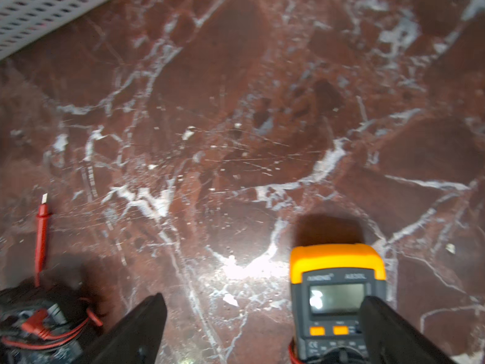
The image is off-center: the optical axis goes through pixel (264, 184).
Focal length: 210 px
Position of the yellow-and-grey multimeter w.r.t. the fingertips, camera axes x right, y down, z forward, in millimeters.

(57, 9, 57)

